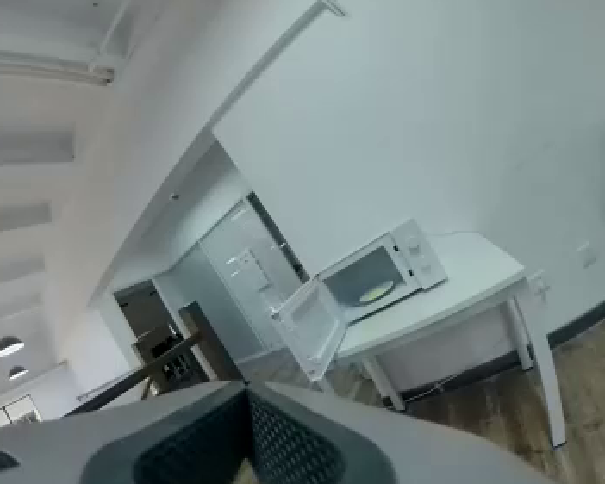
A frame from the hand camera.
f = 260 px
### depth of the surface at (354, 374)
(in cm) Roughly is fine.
221 cm

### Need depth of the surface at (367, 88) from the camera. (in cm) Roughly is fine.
124 cm

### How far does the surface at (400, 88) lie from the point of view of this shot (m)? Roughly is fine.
1.19 m

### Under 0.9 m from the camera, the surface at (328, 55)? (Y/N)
N

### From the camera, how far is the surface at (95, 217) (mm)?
2359 mm

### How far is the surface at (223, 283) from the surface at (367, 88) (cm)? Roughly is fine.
405 cm

